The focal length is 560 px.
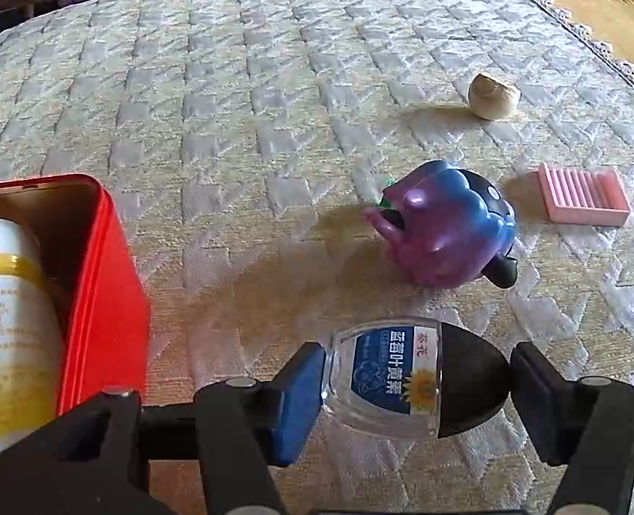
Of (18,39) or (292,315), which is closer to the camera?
(292,315)

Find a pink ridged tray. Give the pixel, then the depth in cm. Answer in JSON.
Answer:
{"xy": [586, 194], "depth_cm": 26.3}

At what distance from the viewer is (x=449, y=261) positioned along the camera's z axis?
0.204 meters

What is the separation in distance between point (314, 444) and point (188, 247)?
11.2cm

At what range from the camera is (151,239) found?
10.16 inches

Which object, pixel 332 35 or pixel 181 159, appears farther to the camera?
pixel 332 35

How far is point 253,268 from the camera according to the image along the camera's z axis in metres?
0.244

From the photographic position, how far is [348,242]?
9.96 inches

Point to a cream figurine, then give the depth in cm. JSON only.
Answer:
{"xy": [492, 95], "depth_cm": 30.3}

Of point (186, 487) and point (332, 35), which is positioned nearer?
point (186, 487)

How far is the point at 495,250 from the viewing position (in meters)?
0.205

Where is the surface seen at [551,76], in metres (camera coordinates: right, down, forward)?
(0.163, -0.128, 0.358)

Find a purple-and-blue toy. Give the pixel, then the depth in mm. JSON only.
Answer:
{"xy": [447, 232], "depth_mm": 200}

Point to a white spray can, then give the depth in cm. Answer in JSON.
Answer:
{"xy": [1, 321], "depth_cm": 16.1}

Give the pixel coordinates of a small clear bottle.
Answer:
[395, 381]

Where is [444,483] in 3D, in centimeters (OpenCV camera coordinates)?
(4.0, 7.6, 17.3)

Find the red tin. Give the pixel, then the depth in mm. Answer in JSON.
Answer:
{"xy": [102, 261], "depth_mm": 173}

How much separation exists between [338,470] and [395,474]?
0.063 ft

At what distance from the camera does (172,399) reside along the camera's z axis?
0.200 metres

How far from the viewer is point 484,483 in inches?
6.75

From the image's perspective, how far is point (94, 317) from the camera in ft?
0.524

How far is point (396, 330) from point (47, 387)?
0.344 ft

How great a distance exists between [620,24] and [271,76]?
337 mm
